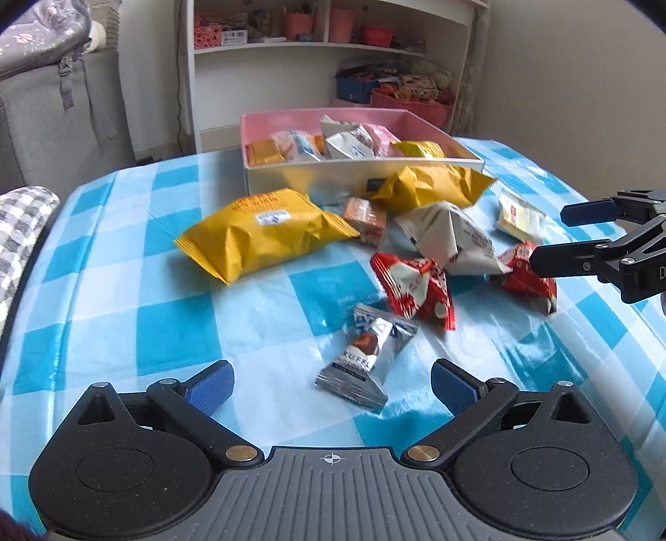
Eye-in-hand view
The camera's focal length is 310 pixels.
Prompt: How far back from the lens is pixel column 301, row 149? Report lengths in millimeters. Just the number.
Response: 315

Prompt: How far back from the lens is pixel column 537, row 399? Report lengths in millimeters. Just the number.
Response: 78

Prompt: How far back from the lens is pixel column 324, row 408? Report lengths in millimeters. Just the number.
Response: 152

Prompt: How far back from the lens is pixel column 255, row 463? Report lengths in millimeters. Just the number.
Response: 58

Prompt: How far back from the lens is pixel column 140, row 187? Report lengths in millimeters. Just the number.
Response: 292

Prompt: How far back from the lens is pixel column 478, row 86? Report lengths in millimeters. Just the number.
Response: 940

